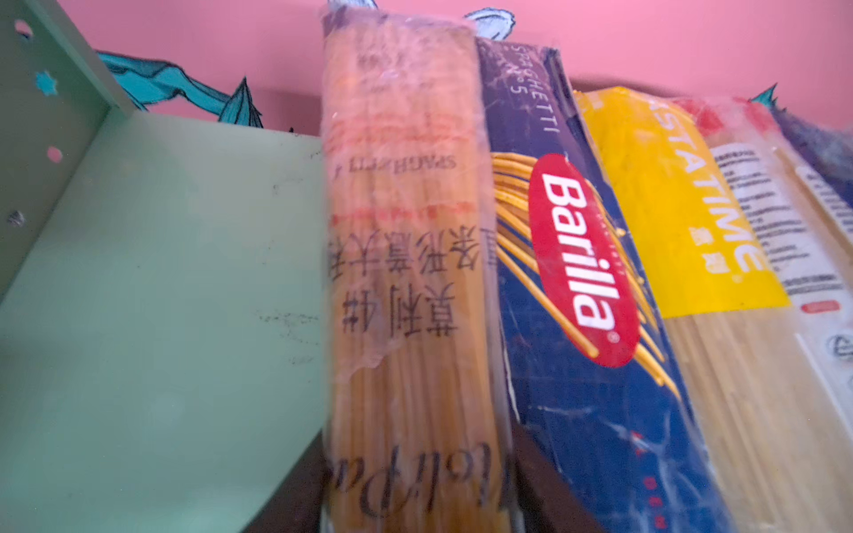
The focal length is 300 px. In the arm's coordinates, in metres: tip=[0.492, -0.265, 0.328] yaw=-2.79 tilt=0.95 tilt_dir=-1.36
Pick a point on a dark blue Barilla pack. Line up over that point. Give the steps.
Dark blue Barilla pack: pixel (577, 258)
Going straight down, the gripper lands at: (415, 430)
Error right in the picture ≈ 0.058 m
Error up in the picture ≈ 0.052 m
Picture right, in the arm's axes = (cos(yaw), sin(yaw)) = (cos(-2.79), sin(-2.79)) = (-0.939, -0.344)
Picture up, in the arm's axes = (-sin(yaw), cos(yaw)) = (0.344, -0.939)
Move = error right · picture right + error up · picture up = 0.058 · (-0.939, -0.344) + 0.052 · (0.344, -0.939) = (-0.037, -0.069) m
New position = tip + move = (0.492, -0.265) + (-0.037, -0.069) = (0.455, -0.334) m
Length of the move = √((-0.037)² + (-0.069)²) = 0.078 m
Already lined up (within 0.02 m)? 0.078 ≥ 0.02, so no
